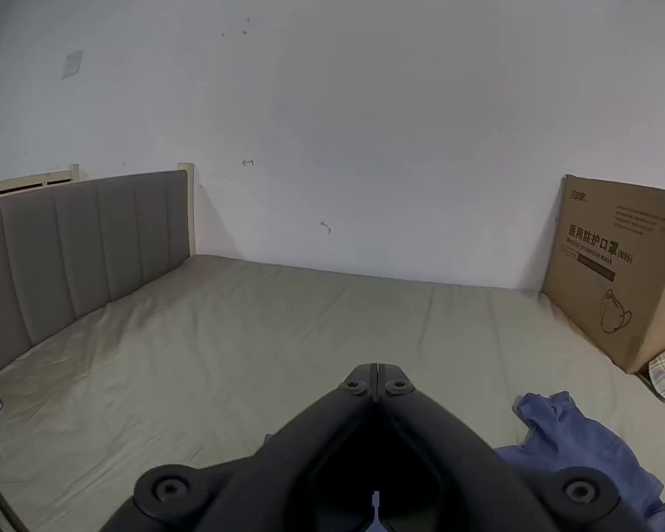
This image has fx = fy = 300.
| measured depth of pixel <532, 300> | 94.9 centimeters. |
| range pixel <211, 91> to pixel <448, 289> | 122.8 centimeters. |
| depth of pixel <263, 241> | 119.8 centimeters. |
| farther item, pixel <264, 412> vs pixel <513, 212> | Pixel <513, 212>. |
